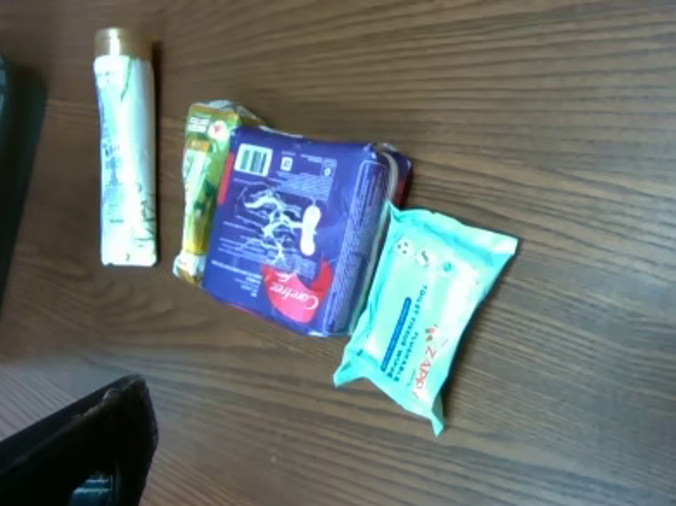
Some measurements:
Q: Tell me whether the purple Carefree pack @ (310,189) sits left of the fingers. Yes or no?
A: Yes.
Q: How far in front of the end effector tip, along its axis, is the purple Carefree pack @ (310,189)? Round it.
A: I'd say 25 centimetres.
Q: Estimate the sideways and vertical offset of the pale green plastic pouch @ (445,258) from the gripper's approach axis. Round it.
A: The gripper should go 1 centimetre to the right and 10 centimetres down.
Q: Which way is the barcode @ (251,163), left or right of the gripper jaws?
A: Left!
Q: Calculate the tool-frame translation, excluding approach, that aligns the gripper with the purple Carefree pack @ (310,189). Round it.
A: The alignment correction needed for the purple Carefree pack @ (310,189) in the gripper frame is 7 centimetres left and 7 centimetres down.
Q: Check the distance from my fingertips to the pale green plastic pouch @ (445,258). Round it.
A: It measures 25 centimetres.
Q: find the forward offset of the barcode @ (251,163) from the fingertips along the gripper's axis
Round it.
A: Looks like 29 centimetres.
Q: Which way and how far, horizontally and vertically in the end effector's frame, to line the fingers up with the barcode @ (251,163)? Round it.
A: The alignment correction needed for the barcode @ (251,163) in the gripper's frame is 12 centimetres left and 6 centimetres down.
